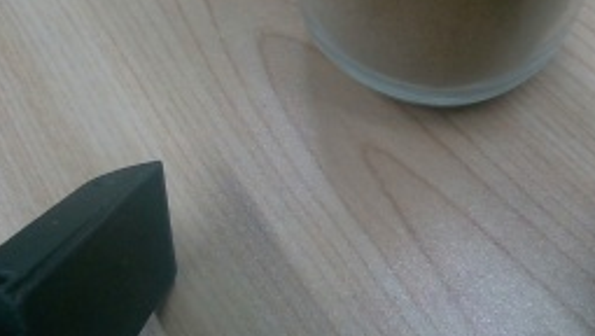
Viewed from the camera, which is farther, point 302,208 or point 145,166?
point 302,208

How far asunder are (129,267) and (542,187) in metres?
0.098

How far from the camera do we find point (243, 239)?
0.130 meters

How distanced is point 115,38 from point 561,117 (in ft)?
0.443

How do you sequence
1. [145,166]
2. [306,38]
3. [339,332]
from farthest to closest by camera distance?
[306,38] > [339,332] > [145,166]

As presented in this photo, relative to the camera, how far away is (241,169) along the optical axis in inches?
5.46

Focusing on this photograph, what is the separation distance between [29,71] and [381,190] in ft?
0.367

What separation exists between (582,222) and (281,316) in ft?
0.254

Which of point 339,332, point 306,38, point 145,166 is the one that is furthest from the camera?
point 306,38

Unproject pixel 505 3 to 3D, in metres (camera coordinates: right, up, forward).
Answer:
(0.043, 0.035, 0.100)

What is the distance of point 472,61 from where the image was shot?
0.387 ft

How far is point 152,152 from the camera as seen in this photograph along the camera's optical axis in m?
0.145

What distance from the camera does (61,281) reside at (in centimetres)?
6.6

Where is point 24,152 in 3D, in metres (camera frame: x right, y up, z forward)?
(-0.074, 0.004, 0.150)

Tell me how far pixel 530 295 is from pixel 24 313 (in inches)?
3.98

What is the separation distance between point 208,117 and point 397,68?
55mm

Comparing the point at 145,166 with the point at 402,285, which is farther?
the point at 402,285

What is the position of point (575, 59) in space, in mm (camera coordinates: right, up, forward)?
(81, 32, 138)

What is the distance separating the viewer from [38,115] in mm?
155

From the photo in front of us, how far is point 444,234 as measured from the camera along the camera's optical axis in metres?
0.123

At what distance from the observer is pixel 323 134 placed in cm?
14.0

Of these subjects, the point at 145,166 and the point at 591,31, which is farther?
the point at 591,31

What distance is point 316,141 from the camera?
0.139 meters
